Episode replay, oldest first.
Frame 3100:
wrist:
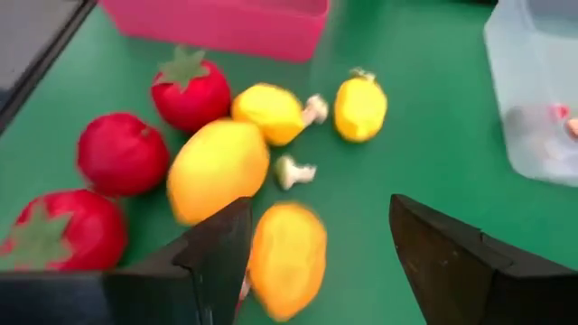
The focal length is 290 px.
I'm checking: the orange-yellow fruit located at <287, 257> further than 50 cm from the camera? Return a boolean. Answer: false
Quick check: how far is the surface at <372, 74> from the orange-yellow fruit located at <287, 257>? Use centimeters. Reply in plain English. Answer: Between the surface at <372, 74> and the orange-yellow fruit located at <287, 257>, the distance is 25.1 cm.
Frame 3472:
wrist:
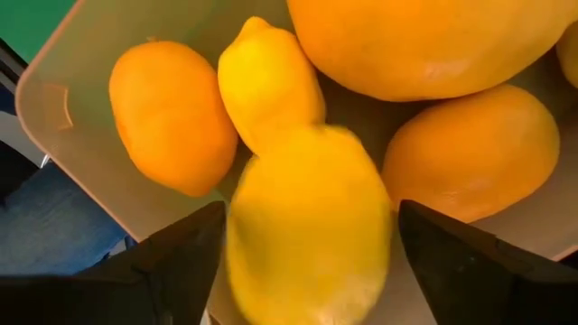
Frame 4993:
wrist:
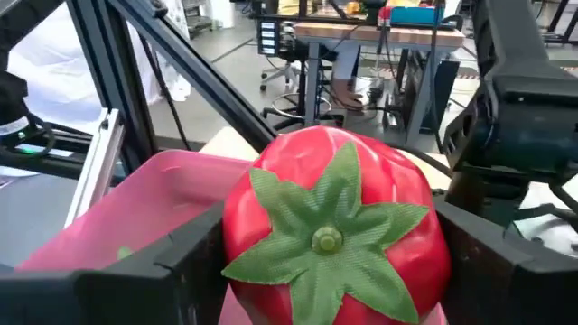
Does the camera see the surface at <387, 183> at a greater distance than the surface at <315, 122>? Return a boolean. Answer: false
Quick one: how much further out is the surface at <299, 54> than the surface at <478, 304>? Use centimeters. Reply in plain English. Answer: The depth of the surface at <299, 54> exceeds that of the surface at <478, 304> by 157.9 cm.
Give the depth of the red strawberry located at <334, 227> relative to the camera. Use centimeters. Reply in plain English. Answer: In camera coordinates, the red strawberry located at <334, 227> has a depth of 7.3 cm.
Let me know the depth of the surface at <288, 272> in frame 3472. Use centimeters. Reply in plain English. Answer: Looking through the camera, the surface at <288, 272> in frame 3472 is about 9.7 cm away.
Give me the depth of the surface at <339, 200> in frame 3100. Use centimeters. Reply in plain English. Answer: Measured from the camera, the surface at <339, 200> in frame 3100 is 28.3 cm away.
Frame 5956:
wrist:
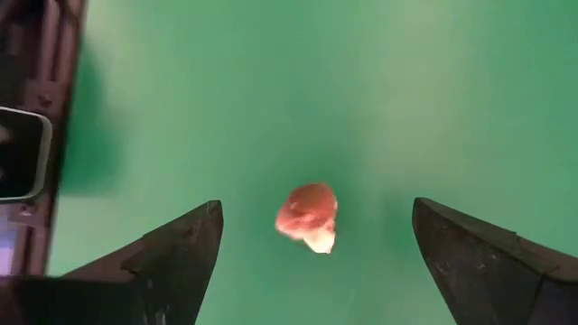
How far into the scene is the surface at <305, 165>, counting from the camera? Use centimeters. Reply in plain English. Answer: The depth of the surface at <305, 165> is 16.6 cm.
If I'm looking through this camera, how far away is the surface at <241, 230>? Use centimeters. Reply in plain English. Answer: The surface at <241, 230> has a depth from the camera of 17.0 cm.
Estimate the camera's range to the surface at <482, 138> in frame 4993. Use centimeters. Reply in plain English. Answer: The surface at <482, 138> in frame 4993 is at a depth of 21.8 cm.
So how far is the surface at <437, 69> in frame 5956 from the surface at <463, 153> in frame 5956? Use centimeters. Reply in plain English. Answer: The surface at <437, 69> in frame 5956 and the surface at <463, 153> in frame 5956 sit about 4.6 cm from each other.
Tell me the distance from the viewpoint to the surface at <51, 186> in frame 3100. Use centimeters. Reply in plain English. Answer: As far as I can tell, the surface at <51, 186> in frame 3100 is 25.9 cm from the camera.
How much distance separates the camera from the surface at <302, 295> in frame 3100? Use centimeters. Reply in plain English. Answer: The z-distance from the camera to the surface at <302, 295> in frame 3100 is 20.1 cm.
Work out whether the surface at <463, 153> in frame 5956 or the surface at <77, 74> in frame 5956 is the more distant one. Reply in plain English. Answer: Looking at the surface at <463, 153> in frame 5956 and the surface at <77, 74> in frame 5956, the one further back is the surface at <77, 74> in frame 5956.
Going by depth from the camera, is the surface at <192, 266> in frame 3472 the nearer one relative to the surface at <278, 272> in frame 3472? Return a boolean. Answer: true
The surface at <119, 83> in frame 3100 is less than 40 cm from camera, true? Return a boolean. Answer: true
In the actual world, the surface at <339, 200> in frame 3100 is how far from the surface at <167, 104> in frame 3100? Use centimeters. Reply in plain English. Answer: The surface at <339, 200> in frame 3100 and the surface at <167, 104> in frame 3100 sit about 17.5 cm from each other.
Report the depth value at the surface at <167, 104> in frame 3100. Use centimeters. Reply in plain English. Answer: From the lens, the surface at <167, 104> in frame 3100 is about 23.8 cm away.
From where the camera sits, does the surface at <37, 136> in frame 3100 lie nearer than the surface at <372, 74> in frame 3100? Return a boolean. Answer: true
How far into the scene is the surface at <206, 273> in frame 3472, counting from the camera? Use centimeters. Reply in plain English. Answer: The depth at the surface at <206, 273> in frame 3472 is 8.6 cm.
